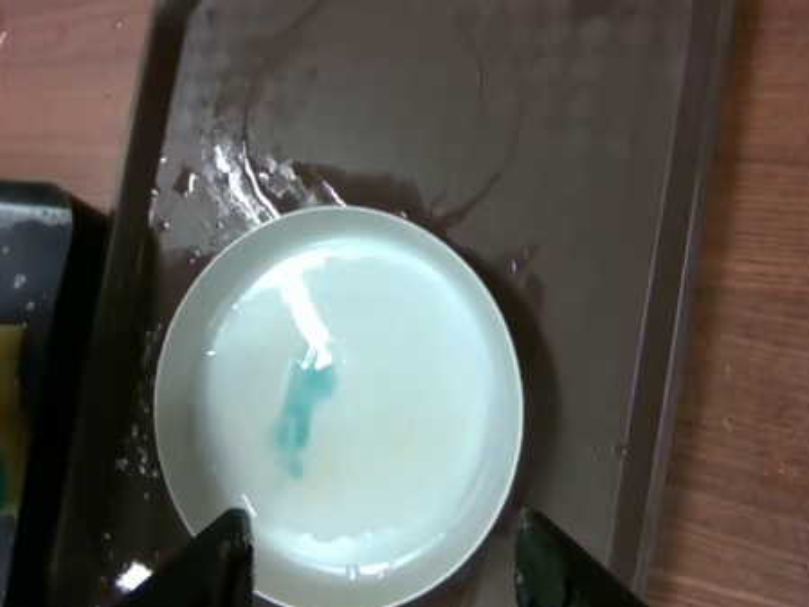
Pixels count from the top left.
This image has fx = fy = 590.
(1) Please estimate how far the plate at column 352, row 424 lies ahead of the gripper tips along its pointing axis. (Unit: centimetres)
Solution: Approx. 16.3 cm.
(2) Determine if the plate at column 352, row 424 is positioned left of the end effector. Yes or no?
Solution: Yes.
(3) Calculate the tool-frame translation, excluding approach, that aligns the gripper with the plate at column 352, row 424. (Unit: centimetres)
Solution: Left 1.6 cm, down 9.0 cm.
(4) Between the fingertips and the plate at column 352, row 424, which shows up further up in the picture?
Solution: The plate at column 352, row 424.
